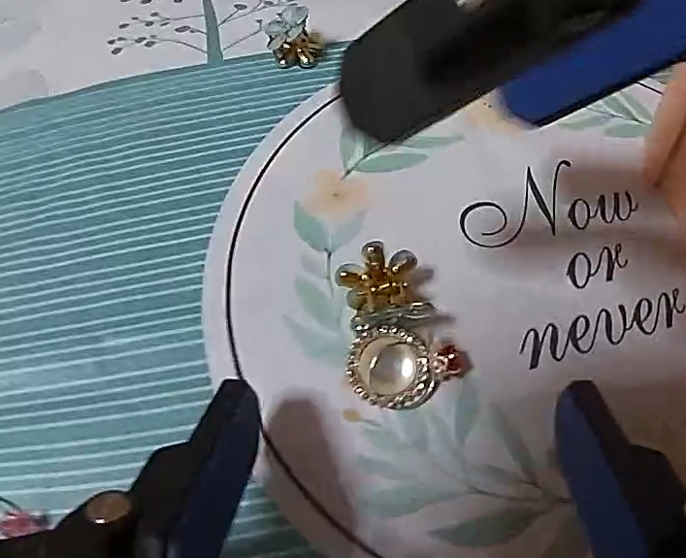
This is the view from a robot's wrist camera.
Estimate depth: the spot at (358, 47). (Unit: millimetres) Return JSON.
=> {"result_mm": 94}
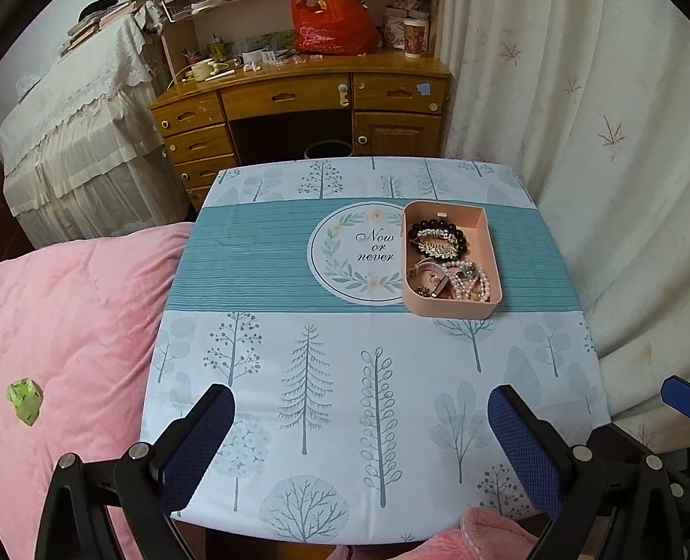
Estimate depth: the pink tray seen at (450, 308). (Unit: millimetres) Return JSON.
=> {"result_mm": 364}
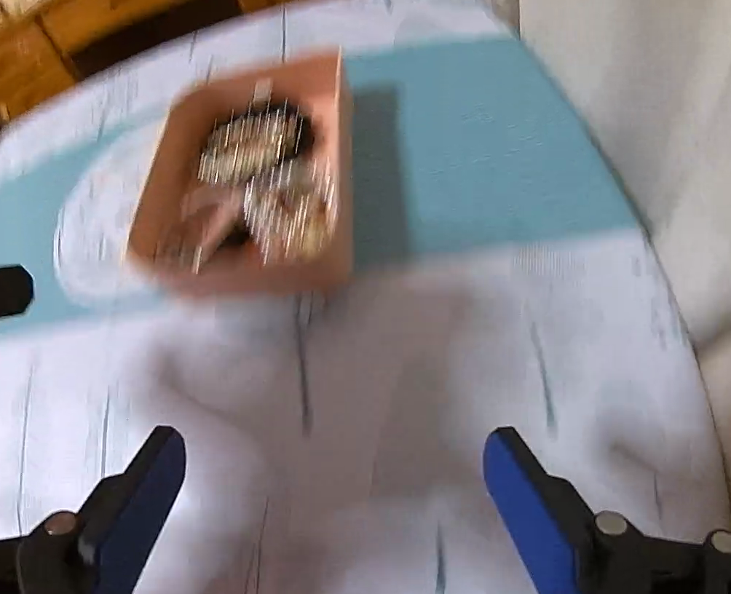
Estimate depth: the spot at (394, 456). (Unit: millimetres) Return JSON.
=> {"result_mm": 204}
